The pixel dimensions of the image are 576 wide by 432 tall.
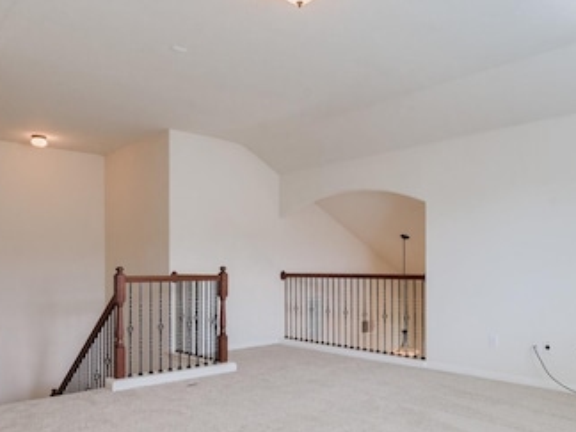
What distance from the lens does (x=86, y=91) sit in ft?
16.7

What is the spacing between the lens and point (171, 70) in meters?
4.56

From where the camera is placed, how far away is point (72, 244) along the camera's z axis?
24.3 ft

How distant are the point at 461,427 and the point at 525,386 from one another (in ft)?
5.21

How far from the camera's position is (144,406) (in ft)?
13.2

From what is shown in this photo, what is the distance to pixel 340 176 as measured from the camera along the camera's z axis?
22.2 feet

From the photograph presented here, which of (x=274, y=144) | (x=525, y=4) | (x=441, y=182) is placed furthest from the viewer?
(x=274, y=144)

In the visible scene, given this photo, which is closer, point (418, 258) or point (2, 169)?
point (2, 169)

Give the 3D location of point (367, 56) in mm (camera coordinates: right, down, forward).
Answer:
(659, -1320, 4252)

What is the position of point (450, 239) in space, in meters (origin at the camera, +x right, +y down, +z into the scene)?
(1.81, 0.27, 5.54)

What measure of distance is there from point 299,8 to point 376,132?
268 cm

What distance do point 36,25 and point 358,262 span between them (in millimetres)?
6340

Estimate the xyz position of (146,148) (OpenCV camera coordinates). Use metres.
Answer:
(-1.94, -0.91, 6.90)

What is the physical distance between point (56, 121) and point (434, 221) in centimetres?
463

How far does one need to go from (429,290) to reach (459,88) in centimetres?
223

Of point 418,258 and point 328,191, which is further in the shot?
point 418,258

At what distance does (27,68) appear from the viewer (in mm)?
4490

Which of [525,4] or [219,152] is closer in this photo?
[525,4]

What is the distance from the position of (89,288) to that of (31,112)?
2.93 m

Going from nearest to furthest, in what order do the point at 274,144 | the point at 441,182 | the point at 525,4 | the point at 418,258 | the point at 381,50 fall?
1. the point at 525,4
2. the point at 381,50
3. the point at 441,182
4. the point at 274,144
5. the point at 418,258

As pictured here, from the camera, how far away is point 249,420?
3.66 meters

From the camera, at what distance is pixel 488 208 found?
17.3 ft

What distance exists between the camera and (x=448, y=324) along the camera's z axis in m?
5.46
